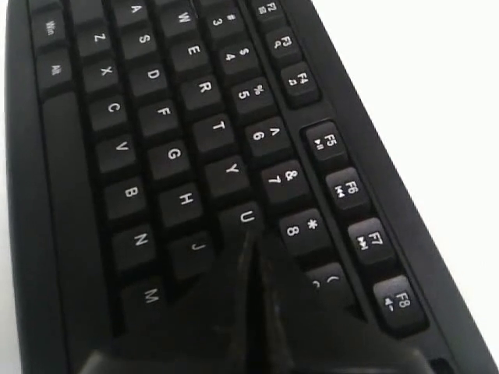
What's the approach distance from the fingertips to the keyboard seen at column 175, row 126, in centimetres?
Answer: About 4.5 cm, forward only.
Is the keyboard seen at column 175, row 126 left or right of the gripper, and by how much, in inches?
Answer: About 1.2 in left, I think.
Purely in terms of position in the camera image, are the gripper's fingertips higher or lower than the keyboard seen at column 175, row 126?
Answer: In the camera image, the gripper's fingertips appear lower than the keyboard seen at column 175, row 126.
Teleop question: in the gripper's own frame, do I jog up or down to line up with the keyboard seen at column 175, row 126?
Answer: It's up.
